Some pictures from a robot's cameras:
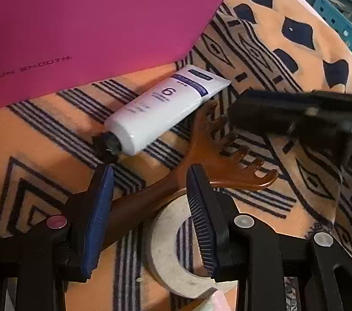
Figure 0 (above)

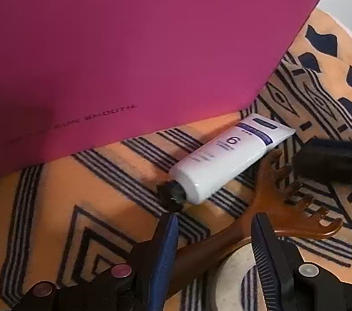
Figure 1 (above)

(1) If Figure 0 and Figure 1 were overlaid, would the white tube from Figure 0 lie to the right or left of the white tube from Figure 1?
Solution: Left
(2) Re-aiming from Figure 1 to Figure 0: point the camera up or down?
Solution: Down
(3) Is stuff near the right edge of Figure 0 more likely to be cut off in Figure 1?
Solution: Yes
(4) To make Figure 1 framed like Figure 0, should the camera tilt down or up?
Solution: Down
